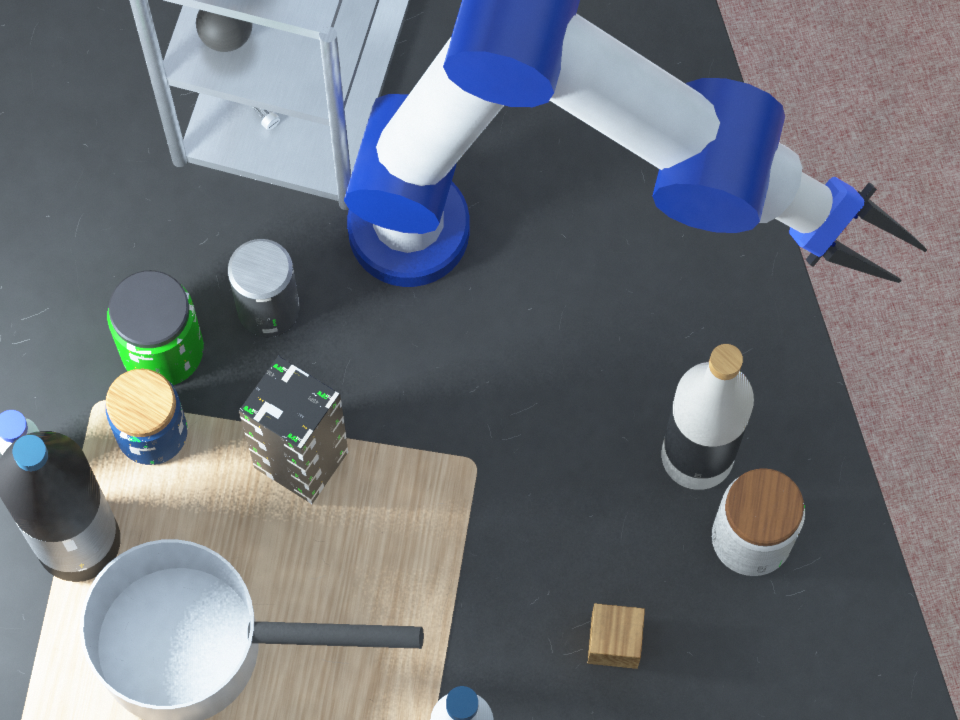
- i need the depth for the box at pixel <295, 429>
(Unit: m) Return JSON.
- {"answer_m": 2.43}
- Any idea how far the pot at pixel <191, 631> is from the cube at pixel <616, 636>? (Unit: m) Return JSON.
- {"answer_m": 0.43}
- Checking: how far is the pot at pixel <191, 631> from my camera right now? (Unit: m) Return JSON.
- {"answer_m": 2.56}
